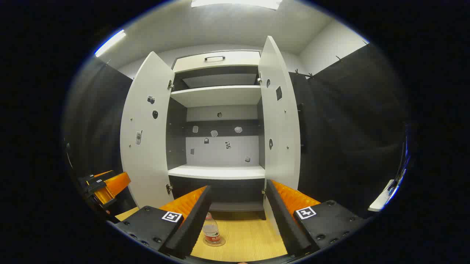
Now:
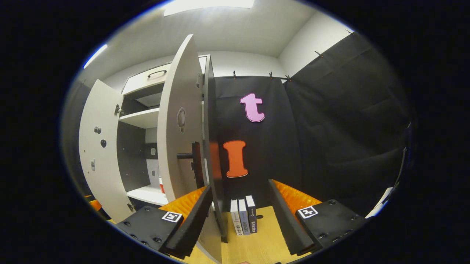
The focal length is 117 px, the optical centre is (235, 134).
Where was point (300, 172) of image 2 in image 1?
[319, 157]
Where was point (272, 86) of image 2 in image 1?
[298, 81]
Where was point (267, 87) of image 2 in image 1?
[294, 81]
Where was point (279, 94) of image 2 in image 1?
[304, 88]
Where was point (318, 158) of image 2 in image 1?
[335, 145]
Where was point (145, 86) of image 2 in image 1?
[201, 67]
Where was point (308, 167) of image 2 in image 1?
[325, 152]
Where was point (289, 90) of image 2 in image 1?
[312, 86]
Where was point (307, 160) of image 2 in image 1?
[325, 147]
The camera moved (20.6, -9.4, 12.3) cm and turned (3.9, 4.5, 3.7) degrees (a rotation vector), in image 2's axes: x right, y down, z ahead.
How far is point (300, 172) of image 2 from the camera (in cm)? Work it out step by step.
Match in image 1: (319, 157)
Lens distortion: too large to triangulate
Depth ≈ 78.9 cm
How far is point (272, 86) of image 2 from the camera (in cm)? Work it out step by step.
Match in image 1: (298, 81)
Lens distortion: too large to triangulate
Depth ≈ 91.5 cm
